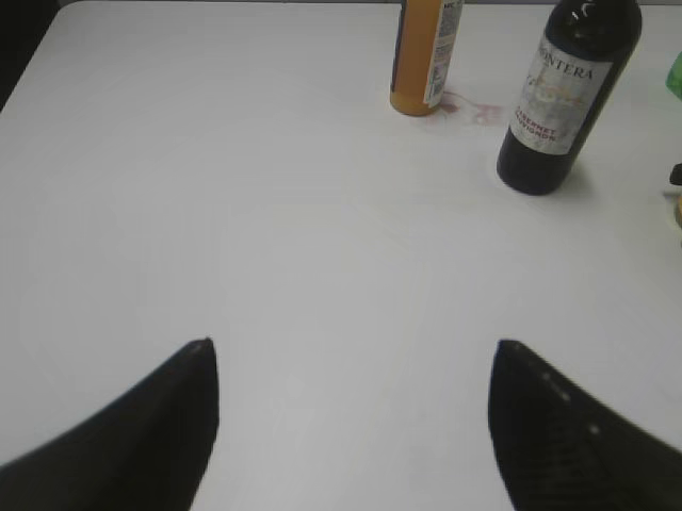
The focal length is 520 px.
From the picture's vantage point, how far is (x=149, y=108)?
510 millimetres

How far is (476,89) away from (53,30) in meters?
0.473

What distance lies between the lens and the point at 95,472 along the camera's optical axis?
6.9 cm

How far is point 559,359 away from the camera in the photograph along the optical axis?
13.98 inches

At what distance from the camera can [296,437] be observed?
0.317 meters

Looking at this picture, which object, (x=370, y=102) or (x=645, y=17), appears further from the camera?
(x=645, y=17)

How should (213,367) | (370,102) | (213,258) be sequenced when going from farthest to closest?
1. (370,102)
2. (213,258)
3. (213,367)

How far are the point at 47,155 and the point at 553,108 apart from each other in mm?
422

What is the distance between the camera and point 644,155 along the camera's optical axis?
49.2 cm

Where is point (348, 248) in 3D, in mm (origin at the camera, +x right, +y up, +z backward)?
(4, -7, -410)

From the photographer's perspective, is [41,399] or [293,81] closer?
[41,399]

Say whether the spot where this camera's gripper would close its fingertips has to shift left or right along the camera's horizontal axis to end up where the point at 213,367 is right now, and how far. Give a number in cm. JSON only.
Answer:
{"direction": "left", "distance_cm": 3.1}

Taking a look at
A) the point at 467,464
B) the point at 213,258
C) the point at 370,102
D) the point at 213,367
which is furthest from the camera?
the point at 370,102

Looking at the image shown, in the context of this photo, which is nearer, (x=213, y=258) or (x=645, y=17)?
(x=213, y=258)

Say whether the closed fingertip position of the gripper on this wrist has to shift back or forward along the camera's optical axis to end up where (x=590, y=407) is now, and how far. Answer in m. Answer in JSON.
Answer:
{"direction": "back", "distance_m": 0.032}

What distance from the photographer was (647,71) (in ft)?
1.907

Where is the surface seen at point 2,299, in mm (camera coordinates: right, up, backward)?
(-240, -42, -370)

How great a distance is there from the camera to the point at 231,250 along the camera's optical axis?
15.94 inches

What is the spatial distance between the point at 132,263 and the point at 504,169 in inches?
12.34

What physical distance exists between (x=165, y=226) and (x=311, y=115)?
0.601 feet

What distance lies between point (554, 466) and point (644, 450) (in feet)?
0.053

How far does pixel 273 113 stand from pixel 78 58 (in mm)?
227

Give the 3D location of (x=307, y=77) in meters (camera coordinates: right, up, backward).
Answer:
(-0.039, 0.172, -0.552)

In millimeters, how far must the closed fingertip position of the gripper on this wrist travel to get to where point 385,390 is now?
228

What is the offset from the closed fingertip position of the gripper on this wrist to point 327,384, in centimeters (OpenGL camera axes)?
(-1.3, -6.1, -21.9)

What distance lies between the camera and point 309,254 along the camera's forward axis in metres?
0.404

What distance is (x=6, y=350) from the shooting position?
346mm
